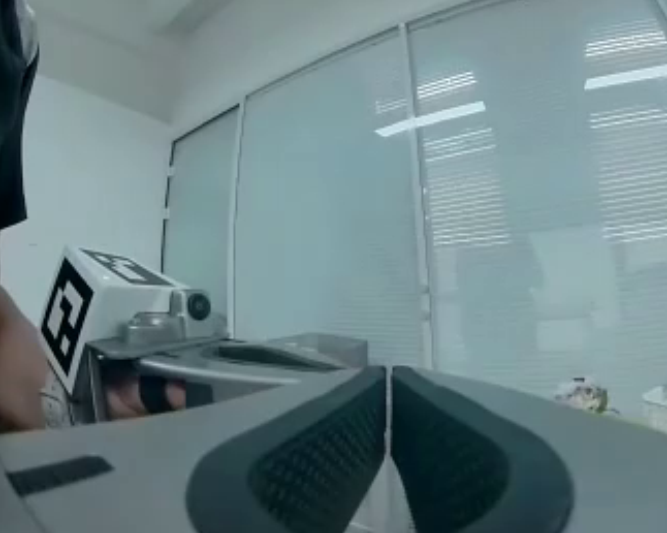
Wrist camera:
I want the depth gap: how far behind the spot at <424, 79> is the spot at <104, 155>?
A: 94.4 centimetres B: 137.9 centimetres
A
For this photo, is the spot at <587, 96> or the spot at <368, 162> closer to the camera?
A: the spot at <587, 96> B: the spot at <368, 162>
A
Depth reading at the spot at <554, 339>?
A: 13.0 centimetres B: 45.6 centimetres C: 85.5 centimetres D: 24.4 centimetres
C
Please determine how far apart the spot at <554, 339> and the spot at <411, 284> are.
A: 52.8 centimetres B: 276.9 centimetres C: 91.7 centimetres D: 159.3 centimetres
A
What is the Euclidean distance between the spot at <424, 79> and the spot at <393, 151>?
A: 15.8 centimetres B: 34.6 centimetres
B
